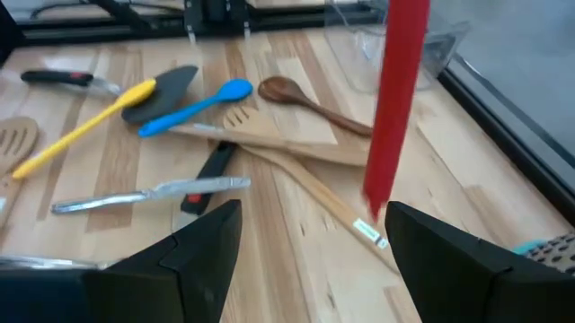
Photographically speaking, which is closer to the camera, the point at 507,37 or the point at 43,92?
the point at 43,92

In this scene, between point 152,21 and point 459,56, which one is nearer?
point 152,21

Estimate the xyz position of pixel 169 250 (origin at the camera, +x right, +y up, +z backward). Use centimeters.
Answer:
(-2.7, -2.0, -6.7)

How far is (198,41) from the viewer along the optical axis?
56.5cm

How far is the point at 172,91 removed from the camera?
410 mm

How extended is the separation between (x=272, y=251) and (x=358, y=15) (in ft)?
1.829

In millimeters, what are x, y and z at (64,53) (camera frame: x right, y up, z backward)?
(-401, 196, -520)

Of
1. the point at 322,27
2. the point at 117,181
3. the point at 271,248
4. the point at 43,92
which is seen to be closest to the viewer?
the point at 271,248

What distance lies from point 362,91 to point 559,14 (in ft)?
12.286

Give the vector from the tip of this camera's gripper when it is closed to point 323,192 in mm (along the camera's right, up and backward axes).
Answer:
(32, -17, -238)

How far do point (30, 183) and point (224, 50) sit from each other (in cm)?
36.3

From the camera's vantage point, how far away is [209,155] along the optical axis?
1.183ft

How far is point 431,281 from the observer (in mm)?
77

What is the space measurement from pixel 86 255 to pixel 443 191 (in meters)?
0.405

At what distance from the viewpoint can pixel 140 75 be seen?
0.486m

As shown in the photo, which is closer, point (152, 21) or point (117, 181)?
point (117, 181)

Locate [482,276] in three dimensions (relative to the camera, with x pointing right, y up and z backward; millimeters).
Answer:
(40, -24, -60)

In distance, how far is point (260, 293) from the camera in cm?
27.5

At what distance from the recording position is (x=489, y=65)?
2231 mm

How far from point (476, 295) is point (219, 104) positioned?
42.8 cm

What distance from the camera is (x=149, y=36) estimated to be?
556mm

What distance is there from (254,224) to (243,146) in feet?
0.367

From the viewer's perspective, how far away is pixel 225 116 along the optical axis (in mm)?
423

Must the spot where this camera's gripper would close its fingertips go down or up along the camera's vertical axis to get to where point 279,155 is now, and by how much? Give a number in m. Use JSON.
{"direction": "up", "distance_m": 0.027}

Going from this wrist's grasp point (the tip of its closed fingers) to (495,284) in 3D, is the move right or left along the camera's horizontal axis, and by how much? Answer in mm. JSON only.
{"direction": "right", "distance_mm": 30}

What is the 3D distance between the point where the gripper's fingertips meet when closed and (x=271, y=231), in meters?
0.218

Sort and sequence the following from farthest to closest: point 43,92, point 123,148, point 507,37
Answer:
point 507,37
point 43,92
point 123,148
